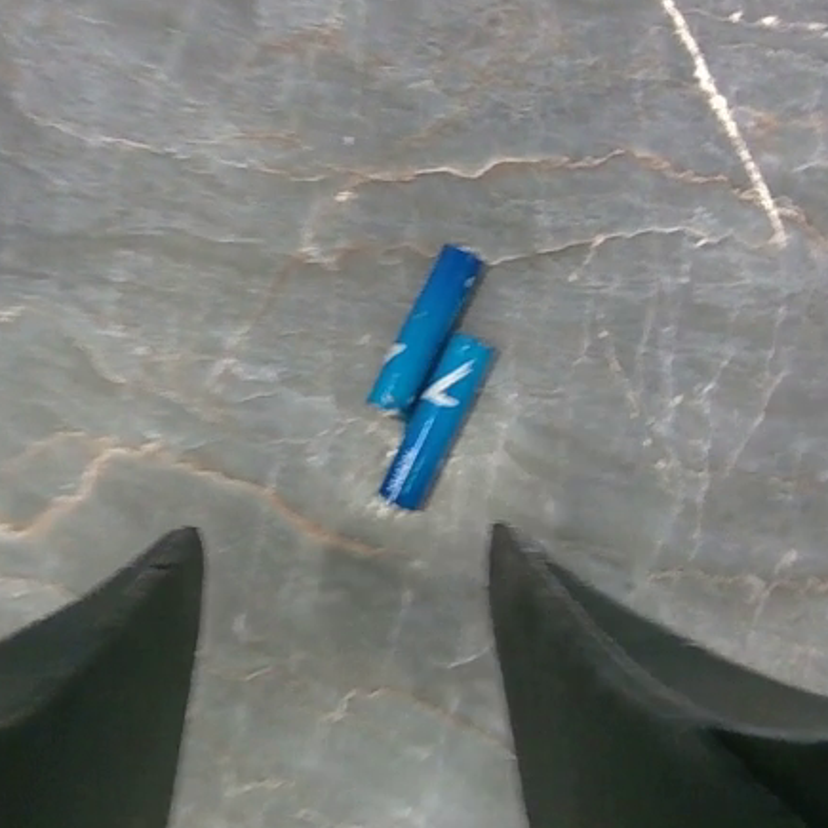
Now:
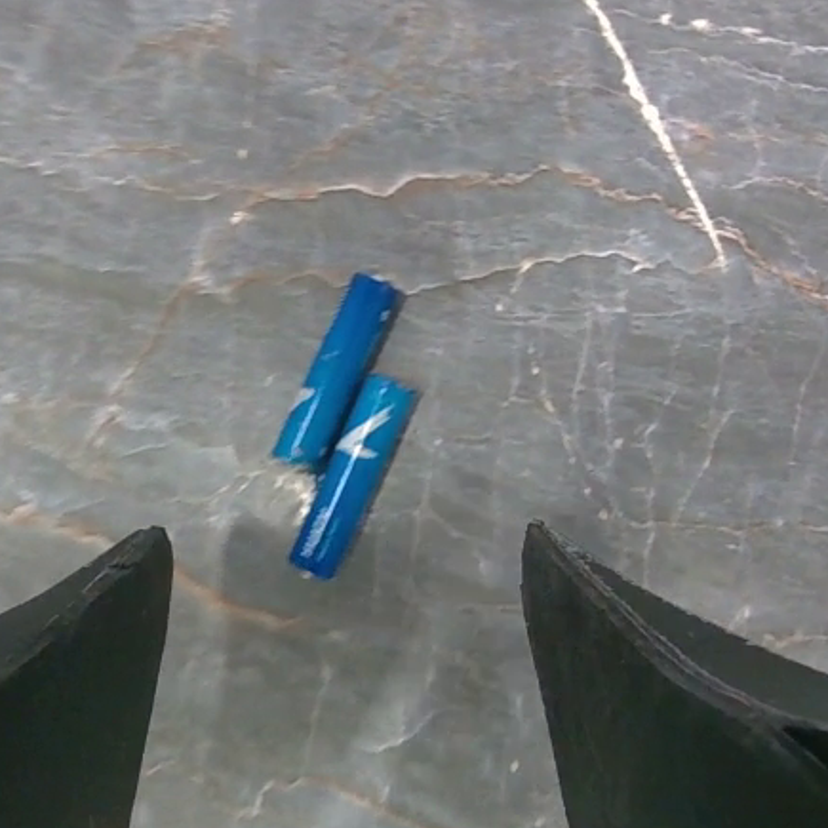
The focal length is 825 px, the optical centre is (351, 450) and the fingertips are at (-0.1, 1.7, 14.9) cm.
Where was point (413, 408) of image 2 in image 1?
[492, 365]
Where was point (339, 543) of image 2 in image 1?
[422, 482]
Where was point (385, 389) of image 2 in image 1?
[467, 346]
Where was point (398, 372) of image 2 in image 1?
[480, 332]
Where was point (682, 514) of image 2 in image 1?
[735, 466]
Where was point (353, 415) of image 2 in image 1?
[438, 369]
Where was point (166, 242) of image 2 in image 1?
[280, 218]
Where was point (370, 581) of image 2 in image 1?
[448, 517]
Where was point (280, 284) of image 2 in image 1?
[378, 255]
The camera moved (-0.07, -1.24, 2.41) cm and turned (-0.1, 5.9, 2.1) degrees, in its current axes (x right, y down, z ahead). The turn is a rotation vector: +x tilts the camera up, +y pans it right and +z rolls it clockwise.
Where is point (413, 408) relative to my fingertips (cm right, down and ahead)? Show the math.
Match in image 1: (492, 365)
Lens distortion: small
With the camera's turn undone = (492, 365) rotated by (0.1, -5.9, -2.1) degrees = (403, 361)
Disparity in y = 361 - 408 = -47 px
Pixels from centre = 361 - 450 = -89 px
Depth = (focal length * move down - pixels from centre * move ahead) / disparity = (825 * (-1.24) - (-89) * 2.41) / (-47) = (-1023 - (-214.49)) / (-47) = -808.51 / (-47) = 17.2 cm
Right of the camera = (x - centre x) * depth / focal length = (413 - 351) * 17.2 / 825 = 1.3 cm
Down from the camera = (y - centre y) * depth / focal length = (408 - 450) * 17.2 / 825 = -0.9 cm
From the fingertips = (right, down, depth) - fingertips = (1.3, -0.9, 17.2) - (-0.1, 1.7, 14.9) = (1.4, -2.6, 2.3) cm
Between the fingers? no
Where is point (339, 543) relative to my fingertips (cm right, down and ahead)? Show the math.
Match in image 1: (422, 482)
Lens distortion: small
With the camera's turn undone = (422, 482) rotated by (0.1, -5.9, -2.1) degrees = (338, 479)
Disparity in y = 479 - 543 = -64 px
Pixels from centre = 479 - 450 = 29 px
Depth = (focal length * move down - pixels from centre * move ahead) / disparity = (825 * (-1.24) - 29 * 2.41) / (-64) = (-1023 - 69.89) / (-64) = -1092.89 / (-64) = 17.1 cm
Right of the camera = (x - centre x) * depth / focal length = (339 - 351) * 17.1 / 825 = -0.2 cm
Down from the camera = (y - centre y) * depth / focal length = (543 - 450) * 17.1 / 825 = 1.9 cm
From the fingertips = (right, down, depth) - fingertips = (-0.2, 1.9, 17.1) - (-0.1, 1.7, 14.9) = (-0.1, 0.2, 2.2) cm
Between the fingers? maybe
